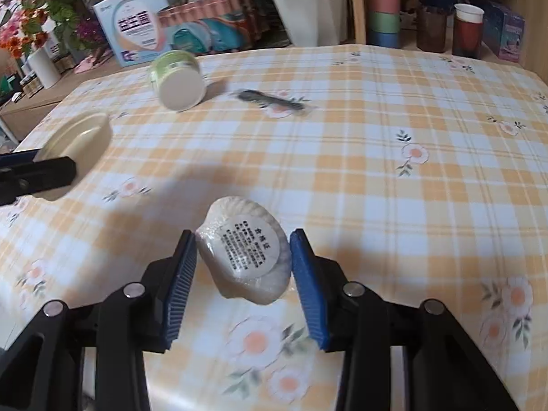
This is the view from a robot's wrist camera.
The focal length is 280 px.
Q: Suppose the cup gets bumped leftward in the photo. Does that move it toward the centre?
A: yes
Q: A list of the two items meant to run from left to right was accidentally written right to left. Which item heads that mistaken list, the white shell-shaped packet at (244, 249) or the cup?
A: the cup
